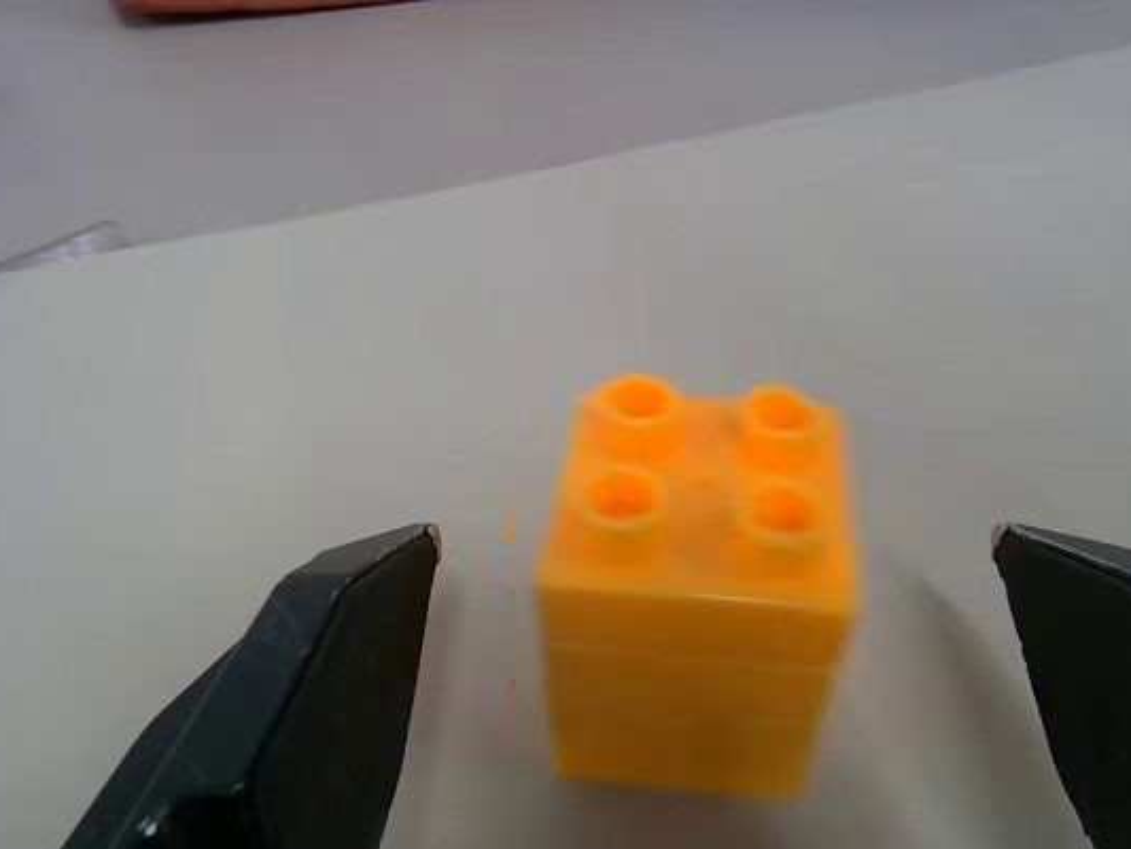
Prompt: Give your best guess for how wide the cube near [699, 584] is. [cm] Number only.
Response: 3.1

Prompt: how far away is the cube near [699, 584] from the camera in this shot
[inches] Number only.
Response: 3.2

